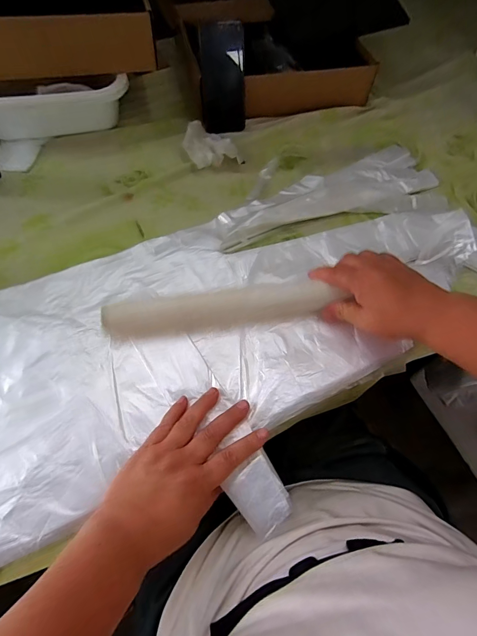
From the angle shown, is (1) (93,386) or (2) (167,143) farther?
(2) (167,143)

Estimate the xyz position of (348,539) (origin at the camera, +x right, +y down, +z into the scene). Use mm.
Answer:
(100, 201, 295)

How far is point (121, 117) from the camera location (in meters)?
0.656

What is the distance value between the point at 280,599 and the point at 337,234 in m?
0.440

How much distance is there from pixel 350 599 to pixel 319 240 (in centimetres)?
41.6

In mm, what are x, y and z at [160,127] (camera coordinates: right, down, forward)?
(-152, -373, 637)

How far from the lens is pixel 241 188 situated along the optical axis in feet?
1.880

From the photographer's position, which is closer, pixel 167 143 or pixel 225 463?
pixel 225 463

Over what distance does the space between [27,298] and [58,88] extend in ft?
1.256

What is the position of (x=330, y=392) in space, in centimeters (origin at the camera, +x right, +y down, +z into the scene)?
(10.8, 8.7, 38.1)

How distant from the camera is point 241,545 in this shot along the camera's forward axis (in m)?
0.342

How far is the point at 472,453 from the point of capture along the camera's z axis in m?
0.903

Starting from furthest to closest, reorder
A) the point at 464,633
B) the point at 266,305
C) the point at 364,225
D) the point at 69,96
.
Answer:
the point at 69,96 > the point at 364,225 > the point at 266,305 > the point at 464,633

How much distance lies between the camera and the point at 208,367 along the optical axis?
15.62 inches

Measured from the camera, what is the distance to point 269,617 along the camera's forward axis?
0.758ft

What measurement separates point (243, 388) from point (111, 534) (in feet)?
0.610

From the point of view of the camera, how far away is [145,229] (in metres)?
0.518

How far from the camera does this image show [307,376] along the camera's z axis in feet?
1.270

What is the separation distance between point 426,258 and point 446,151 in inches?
11.56

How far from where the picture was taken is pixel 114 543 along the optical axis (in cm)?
26.3

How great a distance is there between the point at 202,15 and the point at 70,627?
98.8cm

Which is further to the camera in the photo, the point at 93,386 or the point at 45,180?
the point at 45,180

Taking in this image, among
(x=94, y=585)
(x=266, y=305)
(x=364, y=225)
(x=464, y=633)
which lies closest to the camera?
(x=464, y=633)
